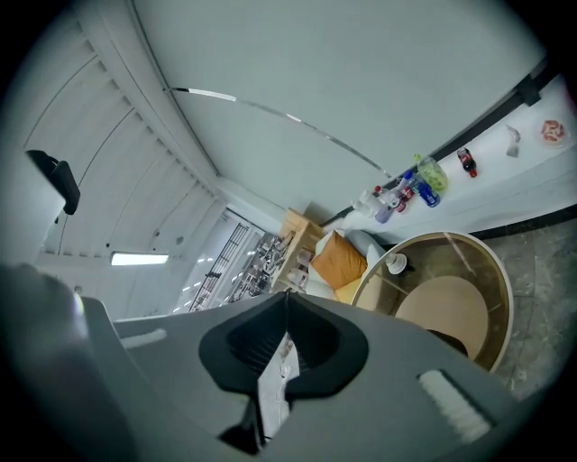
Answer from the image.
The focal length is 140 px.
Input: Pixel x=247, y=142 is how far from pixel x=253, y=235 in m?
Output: 3.57
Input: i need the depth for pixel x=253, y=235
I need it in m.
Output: 4.42
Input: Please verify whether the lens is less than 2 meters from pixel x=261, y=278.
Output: no
